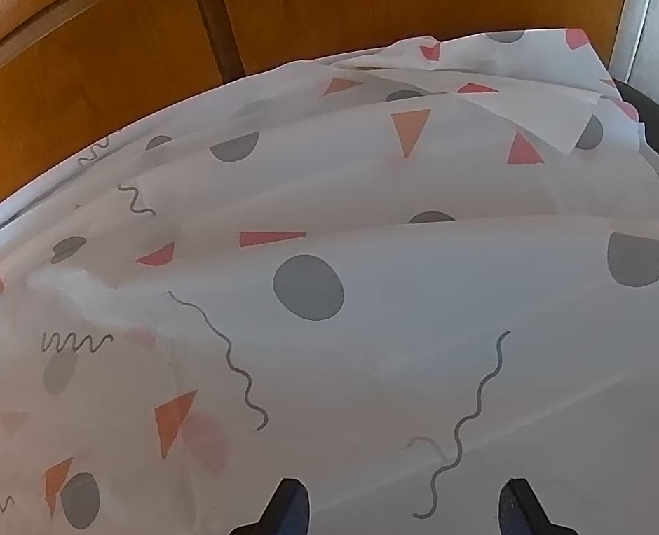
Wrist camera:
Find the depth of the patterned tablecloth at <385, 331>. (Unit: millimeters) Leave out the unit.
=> 178
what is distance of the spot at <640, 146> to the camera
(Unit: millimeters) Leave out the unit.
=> 253
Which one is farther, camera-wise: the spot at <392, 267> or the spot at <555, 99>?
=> spot at <555, 99>
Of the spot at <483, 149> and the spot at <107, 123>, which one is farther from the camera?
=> spot at <107, 123>
